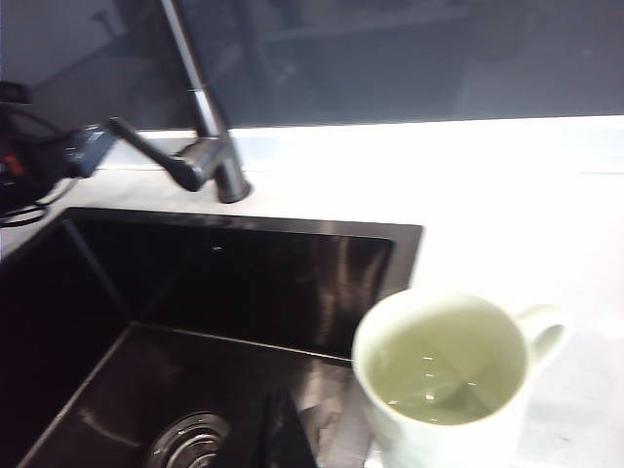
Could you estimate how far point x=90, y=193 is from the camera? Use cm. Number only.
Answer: 66.3
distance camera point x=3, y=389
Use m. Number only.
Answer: 0.519
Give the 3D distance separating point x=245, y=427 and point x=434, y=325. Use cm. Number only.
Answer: 21.1
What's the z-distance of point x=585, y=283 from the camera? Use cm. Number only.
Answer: 35.5
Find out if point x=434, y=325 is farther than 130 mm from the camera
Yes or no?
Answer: yes
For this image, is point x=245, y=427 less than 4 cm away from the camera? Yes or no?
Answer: no
